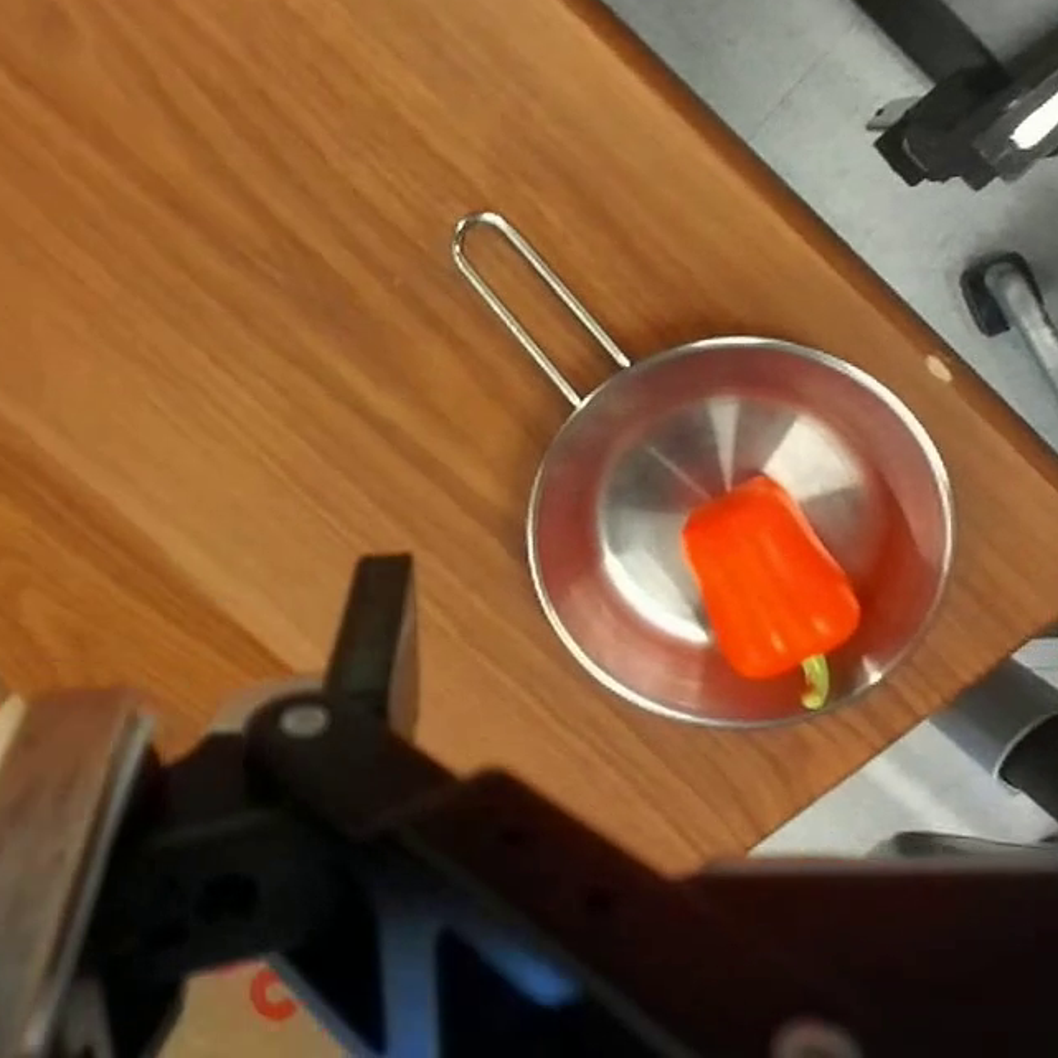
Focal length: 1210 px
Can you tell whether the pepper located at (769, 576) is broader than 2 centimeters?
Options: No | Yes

Yes

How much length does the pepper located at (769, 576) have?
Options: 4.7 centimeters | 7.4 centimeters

7.4 centimeters

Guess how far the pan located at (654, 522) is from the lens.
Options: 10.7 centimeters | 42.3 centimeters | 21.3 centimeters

42.3 centimeters

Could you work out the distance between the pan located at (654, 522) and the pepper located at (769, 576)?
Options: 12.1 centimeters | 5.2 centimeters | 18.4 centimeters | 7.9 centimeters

5.2 centimeters

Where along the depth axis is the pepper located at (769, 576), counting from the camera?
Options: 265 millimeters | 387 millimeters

387 millimeters

